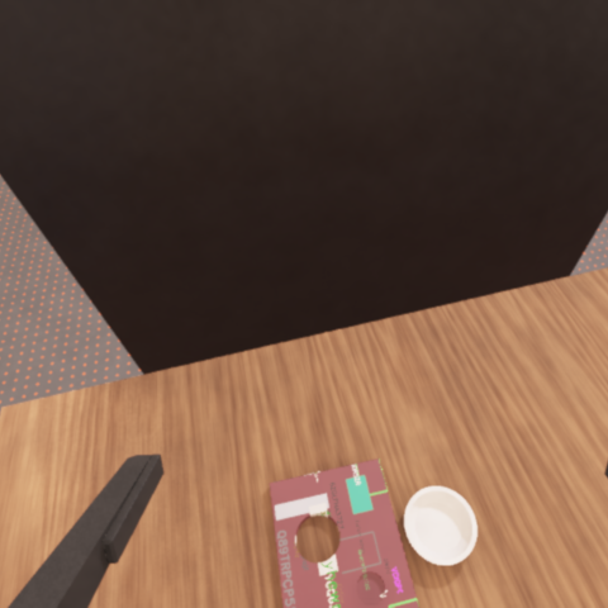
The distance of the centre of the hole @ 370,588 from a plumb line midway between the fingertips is 12 mm.
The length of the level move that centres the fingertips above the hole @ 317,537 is 52 mm.
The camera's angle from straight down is 39 deg.
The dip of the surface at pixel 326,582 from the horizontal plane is 0 deg.
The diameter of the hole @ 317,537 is 37 mm.
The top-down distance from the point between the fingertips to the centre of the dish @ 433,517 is 86 mm.
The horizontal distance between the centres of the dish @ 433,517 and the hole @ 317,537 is 101 mm.
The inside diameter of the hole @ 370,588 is 22 mm.
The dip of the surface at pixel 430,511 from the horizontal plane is 1 deg.
